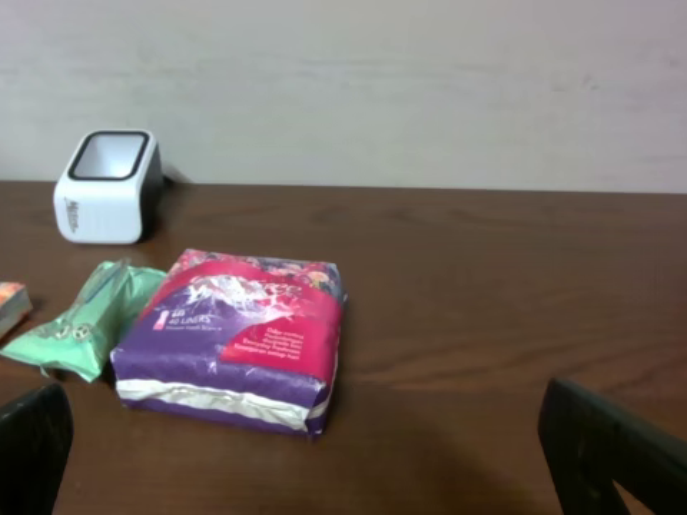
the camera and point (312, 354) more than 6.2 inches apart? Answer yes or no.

Yes

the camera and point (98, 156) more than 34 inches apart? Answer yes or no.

No

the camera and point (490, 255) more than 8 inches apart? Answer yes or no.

Yes

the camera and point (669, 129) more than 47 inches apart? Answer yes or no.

No

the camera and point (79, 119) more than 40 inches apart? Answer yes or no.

No

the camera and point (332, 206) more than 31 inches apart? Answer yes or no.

No

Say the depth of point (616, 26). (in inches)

20.6 inches

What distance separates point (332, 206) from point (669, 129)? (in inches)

16.1 inches

